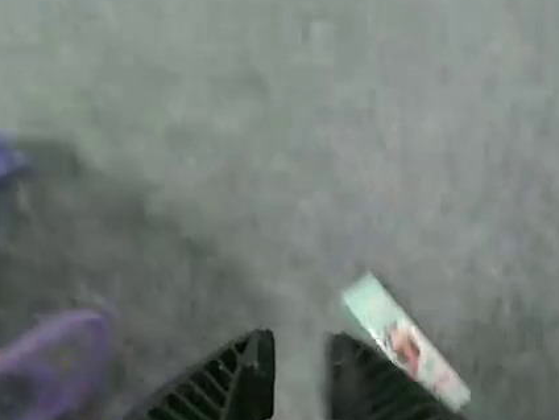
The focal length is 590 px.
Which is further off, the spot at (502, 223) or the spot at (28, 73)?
My answer is the spot at (28, 73).
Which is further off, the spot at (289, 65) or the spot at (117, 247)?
My answer is the spot at (289, 65).
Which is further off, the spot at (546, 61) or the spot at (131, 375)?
My answer is the spot at (546, 61).
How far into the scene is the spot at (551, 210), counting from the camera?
The spot at (551, 210) sits about 25.8 cm away.
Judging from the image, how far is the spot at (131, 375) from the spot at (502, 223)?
~16.8 cm
